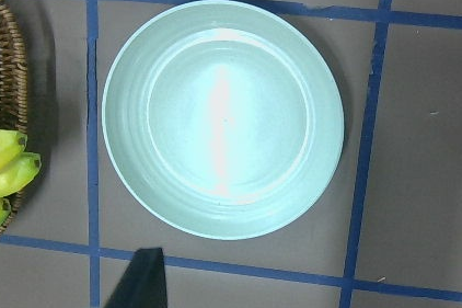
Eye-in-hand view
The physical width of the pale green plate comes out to 19.7 cm.
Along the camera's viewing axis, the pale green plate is 42.7 cm out.
